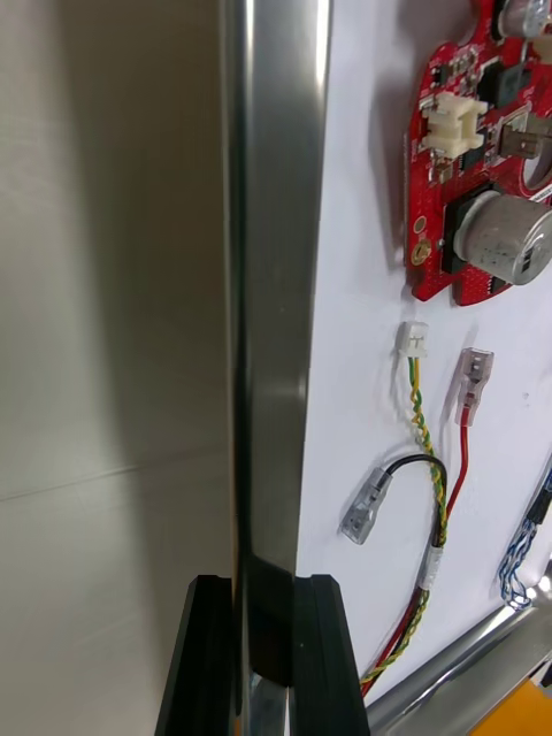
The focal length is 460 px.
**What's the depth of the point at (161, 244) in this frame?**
9.4 centimetres from the camera.

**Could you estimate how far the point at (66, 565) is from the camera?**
About 11.7 centimetres.

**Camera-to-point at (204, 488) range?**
It's about 12.8 centimetres away.

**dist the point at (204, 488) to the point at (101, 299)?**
The distance is about 6.2 centimetres.

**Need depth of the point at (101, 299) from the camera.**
Approximately 9.3 centimetres.

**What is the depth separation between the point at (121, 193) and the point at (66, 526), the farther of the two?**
Just about 2.6 centimetres.

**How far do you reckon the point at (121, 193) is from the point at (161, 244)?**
They're about 1.2 centimetres apart.

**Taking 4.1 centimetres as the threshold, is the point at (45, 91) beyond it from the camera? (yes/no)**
Yes

